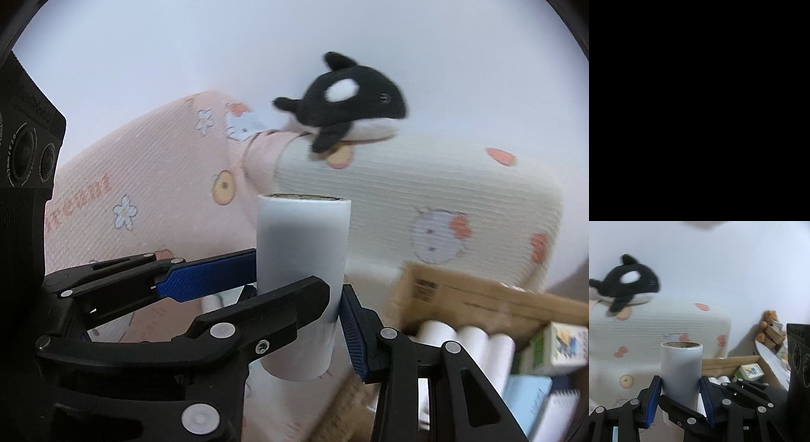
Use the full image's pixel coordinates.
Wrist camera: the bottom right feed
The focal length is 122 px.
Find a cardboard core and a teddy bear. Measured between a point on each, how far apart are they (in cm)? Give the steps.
Cardboard core: at (681, 368), depth ≈ 10.2 cm
Teddy bear: at (770, 315), depth ≈ 65.2 cm
Difference in the image plane ≈ 63.7 cm
Depth difference = 65.2 − 10.2 = 55.0 cm
Total distance = √(difference in the image plane² + depth difference²) = √(63.7² + 55.0²) = 84.2 cm
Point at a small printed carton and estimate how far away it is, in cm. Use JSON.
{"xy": [749, 372], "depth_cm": 30.8}
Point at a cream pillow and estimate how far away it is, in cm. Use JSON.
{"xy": [657, 327], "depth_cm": 36.0}
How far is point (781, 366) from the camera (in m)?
0.559
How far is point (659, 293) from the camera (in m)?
0.410
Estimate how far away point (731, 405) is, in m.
0.067
